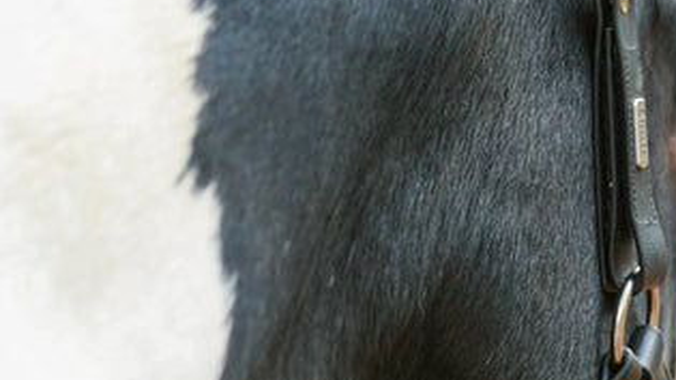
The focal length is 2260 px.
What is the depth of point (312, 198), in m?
1.138
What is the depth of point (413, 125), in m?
1.181
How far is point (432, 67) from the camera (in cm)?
118.0
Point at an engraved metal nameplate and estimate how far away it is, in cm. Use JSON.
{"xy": [640, 134], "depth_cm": 127.2}
